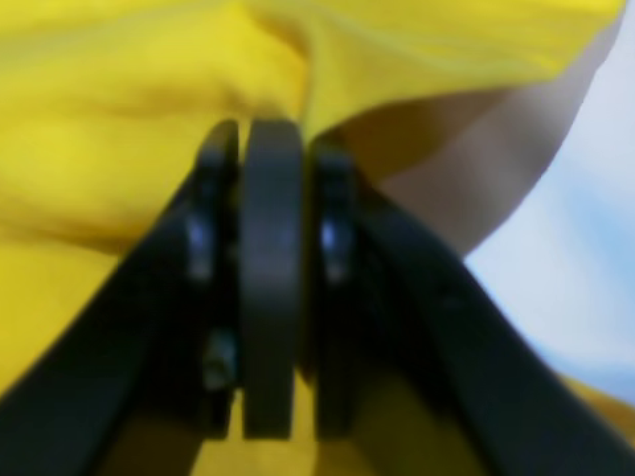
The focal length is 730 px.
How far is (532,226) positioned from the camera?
0.563 ft

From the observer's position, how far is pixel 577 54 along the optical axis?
17.4 cm

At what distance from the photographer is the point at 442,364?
0.073m

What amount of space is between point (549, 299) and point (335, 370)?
0.087 m

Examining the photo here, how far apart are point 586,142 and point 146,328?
0.128 meters

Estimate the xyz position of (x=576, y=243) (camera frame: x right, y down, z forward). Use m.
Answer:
(0.059, 0.001, 0.170)

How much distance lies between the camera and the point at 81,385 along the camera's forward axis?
0.069 meters

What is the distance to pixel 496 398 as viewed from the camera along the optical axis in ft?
0.226

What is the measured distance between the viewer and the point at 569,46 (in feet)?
0.571

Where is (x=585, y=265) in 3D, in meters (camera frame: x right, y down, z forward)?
(0.061, 0.006, 0.169)

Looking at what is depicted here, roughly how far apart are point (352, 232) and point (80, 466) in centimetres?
4.8

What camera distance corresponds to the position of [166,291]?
83 mm

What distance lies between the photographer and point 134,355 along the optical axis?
74 mm

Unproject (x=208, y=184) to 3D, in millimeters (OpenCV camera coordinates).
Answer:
(-15, -7, 100)

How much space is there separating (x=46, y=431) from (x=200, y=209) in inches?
1.54

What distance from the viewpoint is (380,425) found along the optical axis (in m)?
0.090
